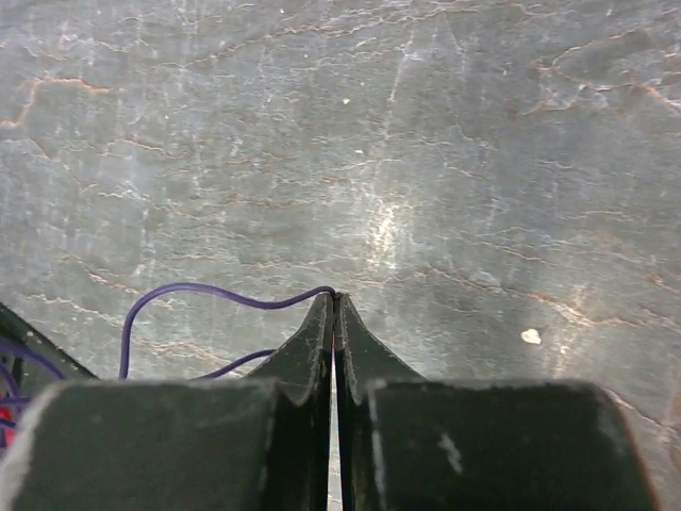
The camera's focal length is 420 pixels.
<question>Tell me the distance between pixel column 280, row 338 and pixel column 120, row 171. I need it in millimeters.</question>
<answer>Looks like 152 millimeters.</answer>
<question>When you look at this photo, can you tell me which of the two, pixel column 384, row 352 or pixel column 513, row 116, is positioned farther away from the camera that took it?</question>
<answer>Pixel column 513, row 116 is further.</answer>
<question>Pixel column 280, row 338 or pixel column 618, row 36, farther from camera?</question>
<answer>Pixel column 280, row 338 is farther.</answer>
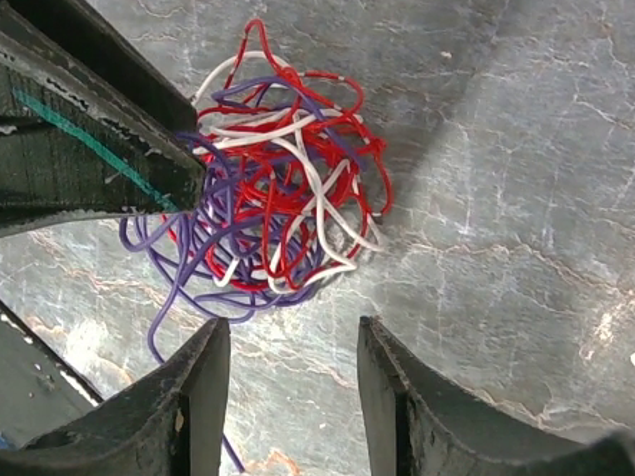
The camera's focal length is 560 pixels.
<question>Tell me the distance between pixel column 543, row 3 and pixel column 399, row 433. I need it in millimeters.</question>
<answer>Looks like 142 millimeters.</answer>
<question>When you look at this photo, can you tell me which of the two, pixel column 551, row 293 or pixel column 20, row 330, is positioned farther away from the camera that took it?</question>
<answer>Pixel column 20, row 330 is further.</answer>
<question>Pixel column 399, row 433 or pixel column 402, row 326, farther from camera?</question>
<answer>Pixel column 402, row 326 is farther.</answer>
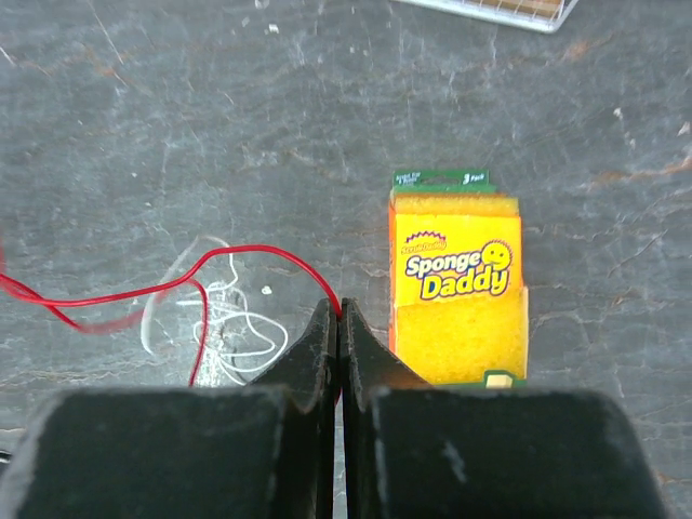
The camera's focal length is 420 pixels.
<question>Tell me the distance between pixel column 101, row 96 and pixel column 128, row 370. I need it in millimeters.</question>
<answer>Looks like 211 millimeters.</answer>
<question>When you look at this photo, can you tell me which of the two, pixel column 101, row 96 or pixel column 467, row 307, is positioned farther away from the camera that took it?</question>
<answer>Pixel column 101, row 96 is further.</answer>
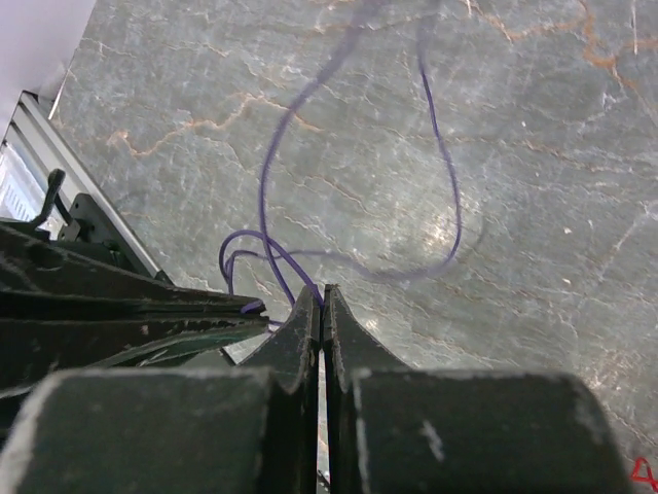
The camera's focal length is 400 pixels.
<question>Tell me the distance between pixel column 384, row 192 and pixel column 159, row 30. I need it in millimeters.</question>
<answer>Looks like 290 millimeters.</answer>
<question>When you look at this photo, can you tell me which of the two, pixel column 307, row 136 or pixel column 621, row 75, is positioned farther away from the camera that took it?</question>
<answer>Pixel column 307, row 136 is further.</answer>
